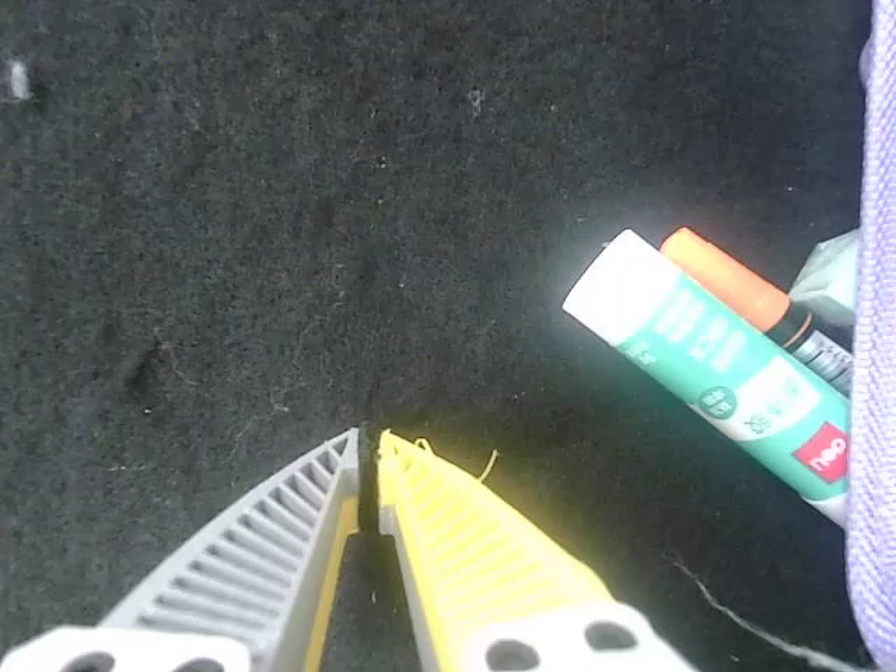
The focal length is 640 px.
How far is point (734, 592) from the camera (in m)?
0.141
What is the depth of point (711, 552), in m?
0.141
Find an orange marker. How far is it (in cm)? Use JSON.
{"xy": [737, 289], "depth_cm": 13.1}
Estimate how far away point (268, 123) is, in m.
0.151
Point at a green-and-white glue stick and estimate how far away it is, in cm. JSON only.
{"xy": [713, 371], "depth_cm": 12.1}
